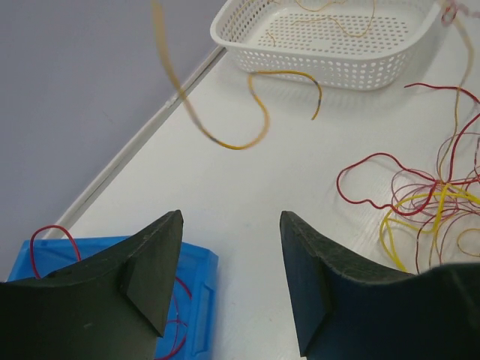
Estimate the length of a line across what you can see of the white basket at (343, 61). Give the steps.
True size ~ 29.3 cm
Edge pixels: (220, 45), (415, 45)
Size in pixels = 415 - 220 = 195 px
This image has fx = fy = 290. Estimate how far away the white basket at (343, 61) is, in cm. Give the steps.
Depth = focal length * true size / size in pixels = 290 * 29.3 / 195 = 43.6 cm
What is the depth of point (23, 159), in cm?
45.7
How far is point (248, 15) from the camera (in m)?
0.59
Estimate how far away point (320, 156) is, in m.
0.43
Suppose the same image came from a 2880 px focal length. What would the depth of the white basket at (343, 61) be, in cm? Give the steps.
Depth = focal length * true size / size in pixels = 2880 * 29.3 / 195 = 432.7 cm
